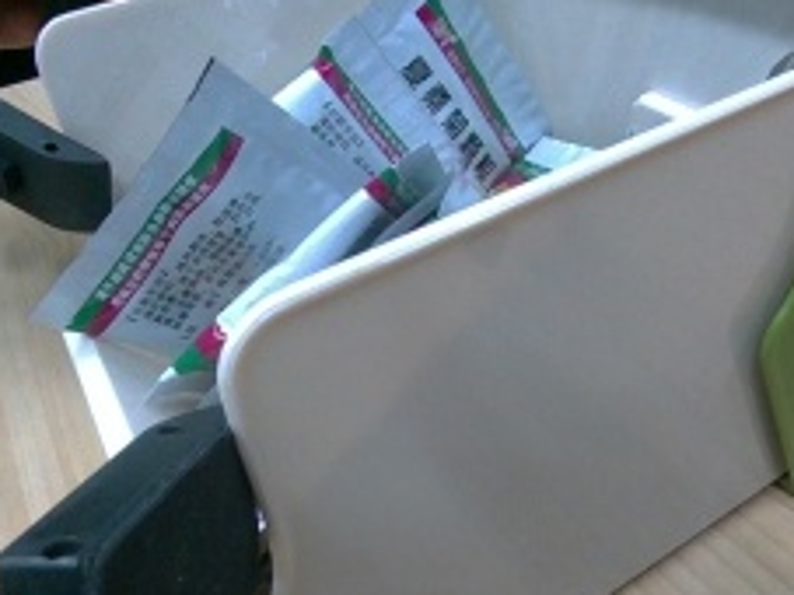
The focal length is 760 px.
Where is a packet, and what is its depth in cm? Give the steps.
Pixel: (243, 180)
Edge pixels: (130, 344), (291, 119)
Size in the image = √((291 − 130)² + (344 − 119)²) = 277 px
Real size ≈ 6.7 cm
Depth = focal length × real size / size in the image = 760 × 6.7 / 277 = 18.4 cm
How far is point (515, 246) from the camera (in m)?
0.088
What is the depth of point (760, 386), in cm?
15.7
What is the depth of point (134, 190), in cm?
16.5
